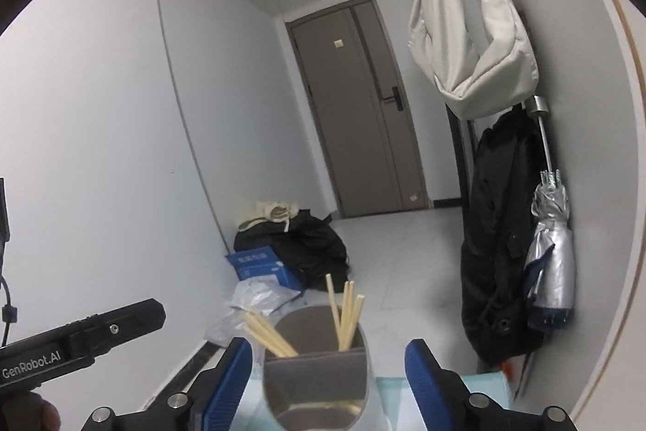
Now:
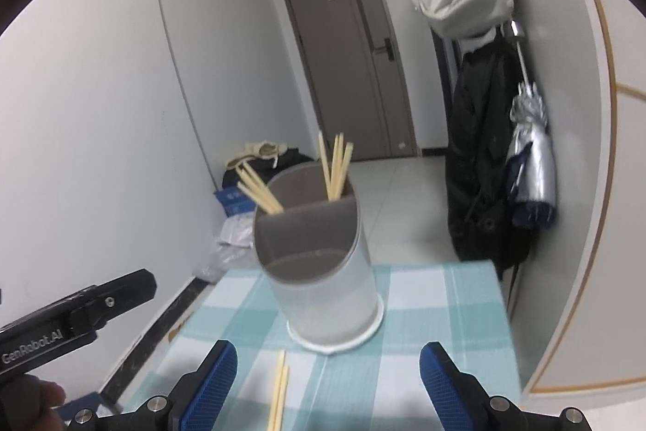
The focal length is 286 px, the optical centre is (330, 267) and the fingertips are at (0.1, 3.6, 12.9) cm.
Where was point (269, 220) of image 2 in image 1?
[279, 365]
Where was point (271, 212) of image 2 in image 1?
[281, 356]
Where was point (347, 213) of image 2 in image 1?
[357, 365]
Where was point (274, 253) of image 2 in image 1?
[286, 396]
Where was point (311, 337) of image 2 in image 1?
out of view
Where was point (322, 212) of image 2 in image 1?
[332, 362]
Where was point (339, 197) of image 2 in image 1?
[349, 348]
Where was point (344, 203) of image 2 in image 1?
[354, 355]
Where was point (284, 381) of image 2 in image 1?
out of view
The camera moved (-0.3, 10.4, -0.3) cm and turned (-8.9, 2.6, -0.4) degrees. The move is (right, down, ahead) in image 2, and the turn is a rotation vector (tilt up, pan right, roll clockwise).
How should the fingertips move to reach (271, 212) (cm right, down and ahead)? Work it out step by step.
Match in image 1: (281, 356)
Lens distortion: small
Without the rotation = (281, 356) rotated by (8.9, -2.6, 0.4) degrees = (269, 309)
Parallax in y = 309 - 212 = 97 px
Pixels from centre = 309 - 267 = 42 px
Depth = (focal length · move down - pixels from centre · move ahead) / parallax = (286 · 10.4 - 42 · (-0.3)) / 97 = (2974.4 - (-12.6)) / 97 = 2987 / 97 = 30.8 cm
Right of the camera ≈ -6.5 cm
Down from the camera ≈ -6.1 cm
From the fingertips = (right, down, depth) - fingertips = (-6.5, -6.1, 30.8) - (0.1, 3.6, 12.9) = (-6.6, -9.7, 17.9) cm
If I closed now, would that point be between the fingertips? no
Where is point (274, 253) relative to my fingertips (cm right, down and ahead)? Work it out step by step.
Match in image 1: (286, 396)
Lens distortion: too large to triangulate
Depth ≈ 29.8 cm
Right of the camera ≈ -5.9 cm
Down from the camera ≈ -1.6 cm
From the fingertips = (right, down, depth) - fingertips = (-5.9, -1.6, 29.8) - (0.1, 3.6, 12.9) = (-6.0, -5.2, 16.9) cm
If I closed now, would that point be between the fingertips? no
